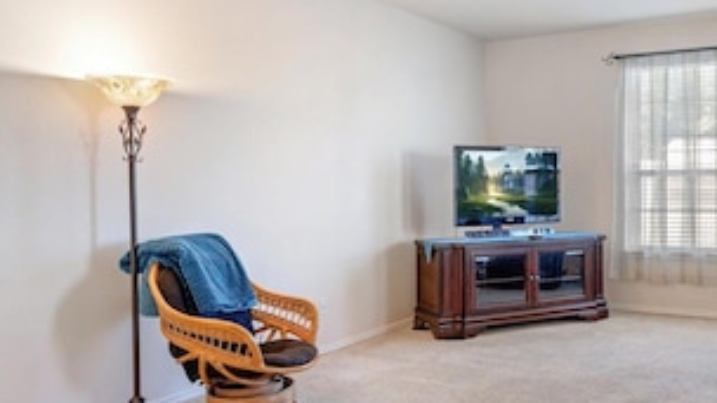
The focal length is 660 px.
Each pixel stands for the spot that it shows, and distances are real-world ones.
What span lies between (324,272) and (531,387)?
1.72 meters

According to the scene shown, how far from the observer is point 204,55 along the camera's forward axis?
4.01m

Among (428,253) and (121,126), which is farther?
(428,253)

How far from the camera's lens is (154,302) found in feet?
10.7

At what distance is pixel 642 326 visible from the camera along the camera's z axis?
4.95 m

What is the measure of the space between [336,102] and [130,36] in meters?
1.52

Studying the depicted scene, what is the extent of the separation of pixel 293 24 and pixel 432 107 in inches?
65.6

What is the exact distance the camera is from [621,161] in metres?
5.54

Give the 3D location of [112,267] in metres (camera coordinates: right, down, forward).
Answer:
(-1.17, 0.32, 3.63)

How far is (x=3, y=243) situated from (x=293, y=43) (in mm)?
2085

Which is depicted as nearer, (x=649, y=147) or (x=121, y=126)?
(x=121, y=126)

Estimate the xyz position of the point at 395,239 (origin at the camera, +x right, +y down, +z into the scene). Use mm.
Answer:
(327, 304, 5411)

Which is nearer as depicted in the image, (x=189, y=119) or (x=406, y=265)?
(x=189, y=119)

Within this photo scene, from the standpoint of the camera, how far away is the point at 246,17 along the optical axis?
13.9 ft

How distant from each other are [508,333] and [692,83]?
2624 millimetres

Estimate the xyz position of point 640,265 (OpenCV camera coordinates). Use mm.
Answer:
(2505, 571, 5500)

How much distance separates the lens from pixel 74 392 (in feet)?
11.4

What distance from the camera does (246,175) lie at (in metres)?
4.23

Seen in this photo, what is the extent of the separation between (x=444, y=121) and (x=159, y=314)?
3369 millimetres

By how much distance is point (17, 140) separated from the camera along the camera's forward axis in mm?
3294

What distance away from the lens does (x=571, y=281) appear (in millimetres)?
5285
